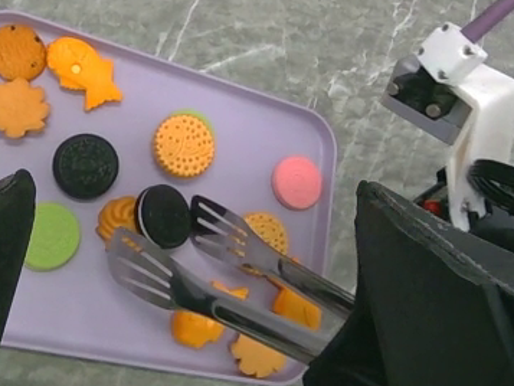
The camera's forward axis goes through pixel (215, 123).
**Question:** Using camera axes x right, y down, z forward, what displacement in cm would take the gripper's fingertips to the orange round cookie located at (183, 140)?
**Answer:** (-1.8, -0.5, 27.4)

